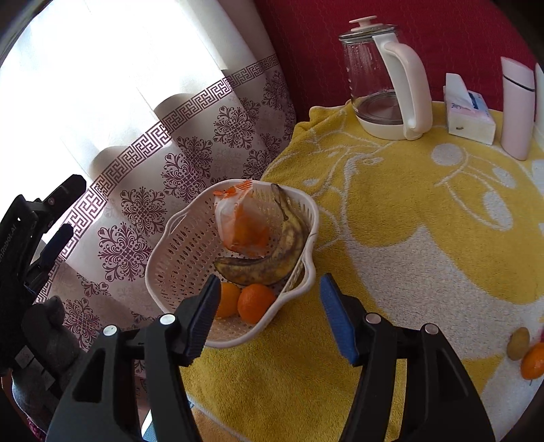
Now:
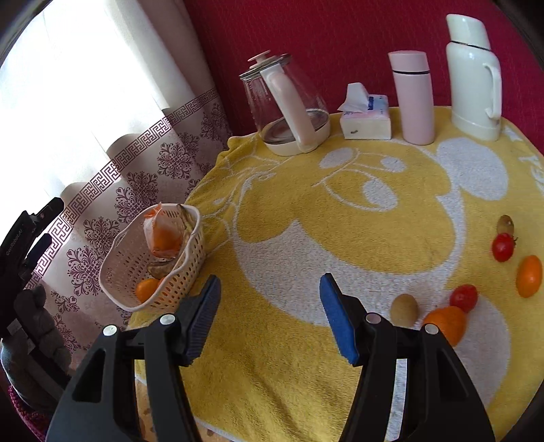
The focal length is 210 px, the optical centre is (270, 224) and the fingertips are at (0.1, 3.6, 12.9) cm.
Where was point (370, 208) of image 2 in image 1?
[492, 225]
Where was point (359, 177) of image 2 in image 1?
[480, 185]
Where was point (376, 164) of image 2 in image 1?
[490, 173]
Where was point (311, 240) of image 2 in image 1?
[443, 254]
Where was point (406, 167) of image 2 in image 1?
[516, 184]
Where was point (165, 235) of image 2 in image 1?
[250, 224]
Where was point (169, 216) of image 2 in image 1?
[256, 199]
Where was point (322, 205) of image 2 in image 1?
[447, 211]
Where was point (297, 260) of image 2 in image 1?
[432, 278]
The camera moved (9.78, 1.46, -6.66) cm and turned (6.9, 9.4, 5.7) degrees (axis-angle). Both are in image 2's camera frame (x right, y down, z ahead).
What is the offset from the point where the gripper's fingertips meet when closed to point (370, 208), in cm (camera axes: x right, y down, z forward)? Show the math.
Same point in image 1: (492, 225)
Lens distortion: too large to triangulate
Depth ≈ 23.3 cm
Right of the camera ≈ 12.1 cm
Down from the camera ≈ -1.9 cm
Offset = (right, down, depth) - fingertips = (12.1, -1.9, 23.3) - (0.1, 3.6, 12.9) = (12.0, -5.5, 10.4) cm
Between the fingers? no
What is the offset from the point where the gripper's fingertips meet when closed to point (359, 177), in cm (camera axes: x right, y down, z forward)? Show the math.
Same point in image 1: (480, 185)
Lens distortion: too large to triangulate
Depth ≈ 26.5 cm
Right of the camera ≈ 12.4 cm
Down from the camera ≈ -6.4 cm
Offset = (right, down, depth) - fingertips = (12.4, -6.4, 26.5) - (0.1, 3.6, 12.9) = (12.3, -10.0, 13.6) cm
Between the fingers? no
